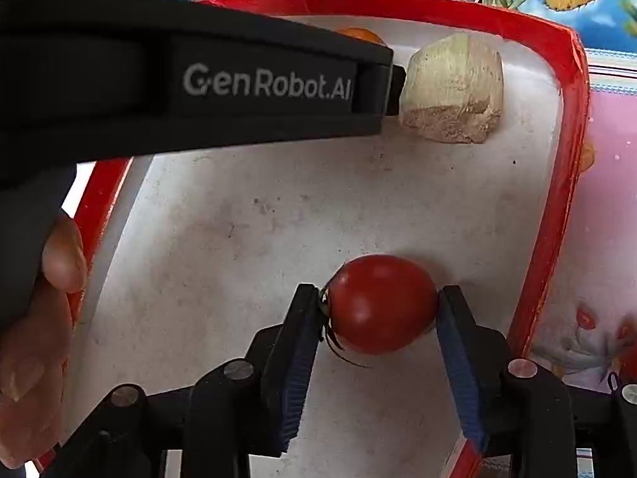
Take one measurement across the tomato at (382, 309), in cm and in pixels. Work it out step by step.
Real span ~ 3.0 cm
Edge pixels: (382, 254), (382, 354)
Span in the image = 354 - 254 = 100 px
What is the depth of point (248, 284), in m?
0.15
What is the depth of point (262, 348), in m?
0.09
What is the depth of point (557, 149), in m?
0.13
